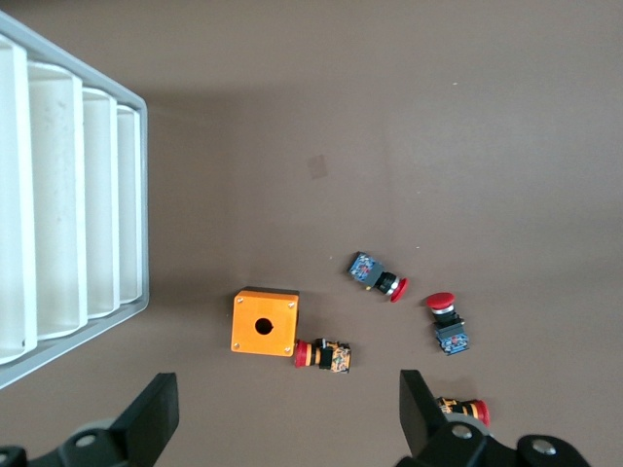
### Could you estimate how far the orange box located at x=265, y=315 is from the fingertips of the gripper in centimetres?
30.9

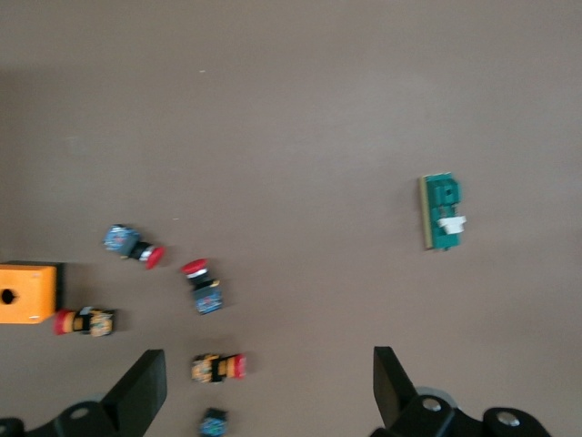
### Could you estimate how far the orange box located at x=31, y=286 is from the fingertips of the gripper in centimetres?
44.9

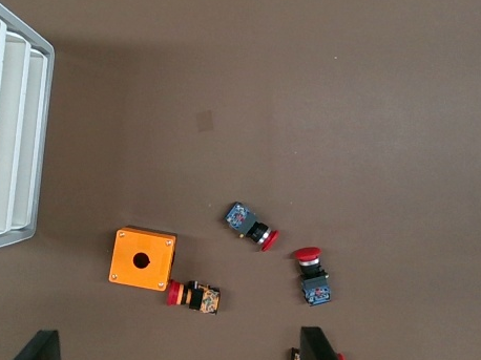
### Could you estimate how far the orange box located at x=143, y=257 is from the fingertips of the gripper in centimetres?
39.7

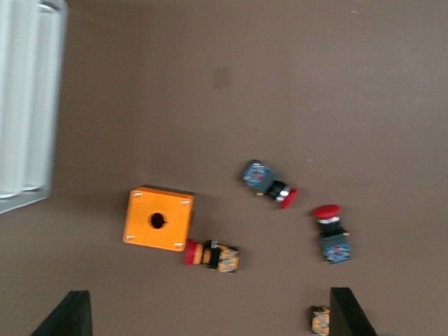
### Could you estimate how far the orange box located at x=159, y=214 is from the fingertips of the gripper in centimetres?
38.5

